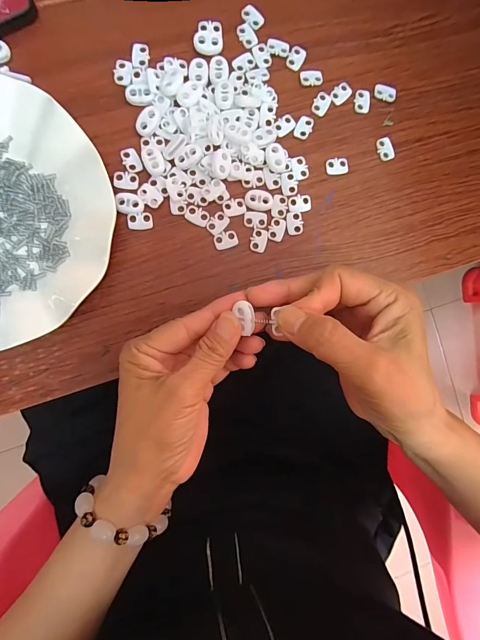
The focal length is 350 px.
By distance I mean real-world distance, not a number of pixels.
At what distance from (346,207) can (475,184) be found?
12.2 centimetres

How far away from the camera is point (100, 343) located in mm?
265

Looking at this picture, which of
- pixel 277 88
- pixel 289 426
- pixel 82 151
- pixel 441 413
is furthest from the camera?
pixel 289 426

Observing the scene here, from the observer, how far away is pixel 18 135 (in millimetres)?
249

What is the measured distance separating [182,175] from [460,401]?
89.0 centimetres

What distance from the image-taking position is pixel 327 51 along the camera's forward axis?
291 millimetres

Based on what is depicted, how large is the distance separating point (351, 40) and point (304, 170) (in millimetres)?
125

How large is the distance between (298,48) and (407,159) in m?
0.129

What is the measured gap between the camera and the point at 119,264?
0.882 feet

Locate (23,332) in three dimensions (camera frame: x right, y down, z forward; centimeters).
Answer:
(-14.9, 0.8, 23.8)

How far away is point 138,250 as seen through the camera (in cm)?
27.0

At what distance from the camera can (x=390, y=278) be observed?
30.0 cm

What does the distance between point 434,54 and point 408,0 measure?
0.051 metres

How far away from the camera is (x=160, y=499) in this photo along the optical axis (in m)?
0.212

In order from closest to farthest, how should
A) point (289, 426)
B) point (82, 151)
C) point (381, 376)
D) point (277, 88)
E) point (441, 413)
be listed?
point (381, 376), point (441, 413), point (82, 151), point (277, 88), point (289, 426)

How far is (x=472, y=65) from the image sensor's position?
1.000 feet

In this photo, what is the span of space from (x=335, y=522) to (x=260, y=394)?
0.156 metres

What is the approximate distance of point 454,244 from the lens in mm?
301

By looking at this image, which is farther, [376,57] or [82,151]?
[376,57]

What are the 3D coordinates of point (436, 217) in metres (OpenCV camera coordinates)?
(0.170, -0.089, 0.300)

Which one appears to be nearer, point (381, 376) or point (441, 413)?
point (381, 376)

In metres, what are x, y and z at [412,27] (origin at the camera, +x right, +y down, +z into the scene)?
(0.151, -0.256, 0.302)

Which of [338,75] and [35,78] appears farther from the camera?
[338,75]
